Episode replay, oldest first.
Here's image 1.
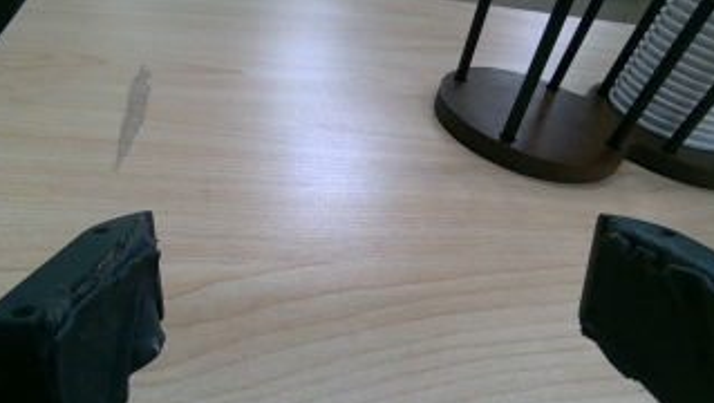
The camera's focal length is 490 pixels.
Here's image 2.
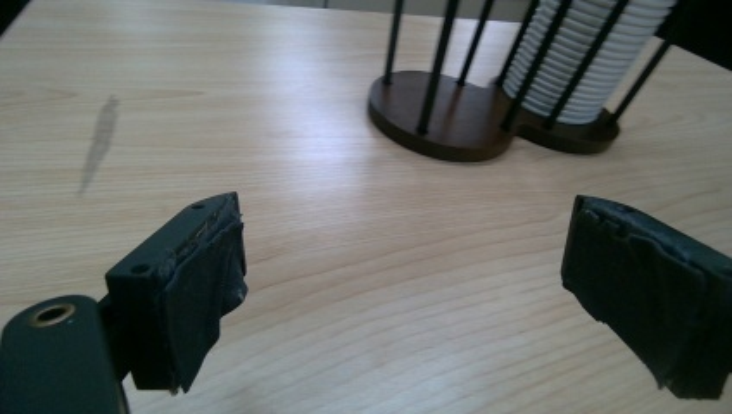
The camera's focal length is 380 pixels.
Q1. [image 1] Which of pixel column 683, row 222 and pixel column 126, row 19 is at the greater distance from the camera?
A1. pixel column 126, row 19

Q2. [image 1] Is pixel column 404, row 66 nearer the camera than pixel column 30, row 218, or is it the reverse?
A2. pixel column 30, row 218

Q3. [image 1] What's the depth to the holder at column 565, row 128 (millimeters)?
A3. 279 millimeters

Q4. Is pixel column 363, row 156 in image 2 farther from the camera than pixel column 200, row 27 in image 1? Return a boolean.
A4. false

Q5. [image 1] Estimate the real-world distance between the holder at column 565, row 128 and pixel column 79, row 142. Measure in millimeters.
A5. 245 millimeters

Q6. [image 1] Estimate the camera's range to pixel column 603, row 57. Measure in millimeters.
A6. 440 millimeters

